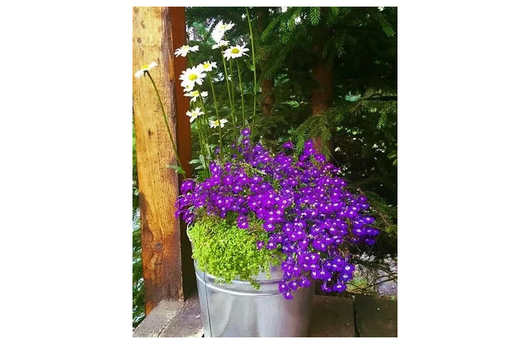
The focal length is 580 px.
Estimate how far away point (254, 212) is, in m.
1.38
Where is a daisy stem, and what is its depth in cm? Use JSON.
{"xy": [254, 68], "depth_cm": 141.8}
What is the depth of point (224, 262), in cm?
132.0
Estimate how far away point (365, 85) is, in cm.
175.1
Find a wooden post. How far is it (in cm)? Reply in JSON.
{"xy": [158, 155], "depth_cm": 155.6}
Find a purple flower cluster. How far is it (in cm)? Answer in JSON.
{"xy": [287, 210], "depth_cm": 134.7}
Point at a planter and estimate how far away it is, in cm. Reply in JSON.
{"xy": [252, 307], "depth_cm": 135.0}
